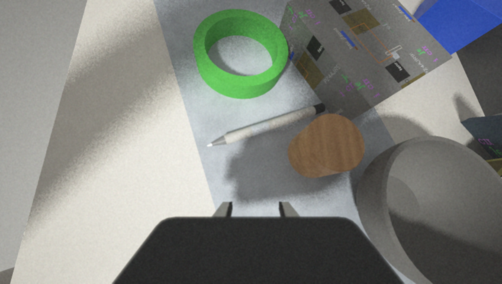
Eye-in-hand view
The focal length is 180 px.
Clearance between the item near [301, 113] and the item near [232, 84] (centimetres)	3.1
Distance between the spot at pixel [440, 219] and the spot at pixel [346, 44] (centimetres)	18.6
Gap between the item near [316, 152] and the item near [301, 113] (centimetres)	1.3
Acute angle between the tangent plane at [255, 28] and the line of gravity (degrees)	0
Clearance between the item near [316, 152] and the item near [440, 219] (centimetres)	1.2
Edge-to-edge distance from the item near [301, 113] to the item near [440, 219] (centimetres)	6.7
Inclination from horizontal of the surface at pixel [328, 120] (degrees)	0
